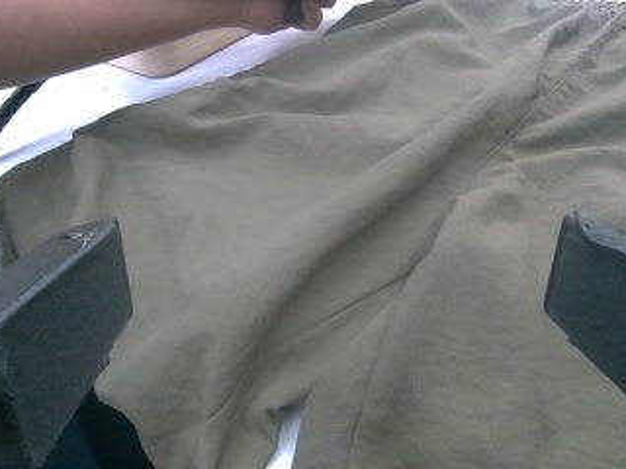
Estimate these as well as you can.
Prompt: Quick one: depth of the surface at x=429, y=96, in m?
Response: Depth: 0.304 m.

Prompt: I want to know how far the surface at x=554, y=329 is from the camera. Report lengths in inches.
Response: About 6.4 in.

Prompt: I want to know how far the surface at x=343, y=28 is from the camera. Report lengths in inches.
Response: 15.9 in from the camera.

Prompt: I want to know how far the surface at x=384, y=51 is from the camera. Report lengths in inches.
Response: About 13.4 in from the camera.

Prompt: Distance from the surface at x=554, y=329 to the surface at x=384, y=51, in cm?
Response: Looks like 25.6 cm.

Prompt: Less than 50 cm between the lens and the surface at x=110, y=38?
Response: yep

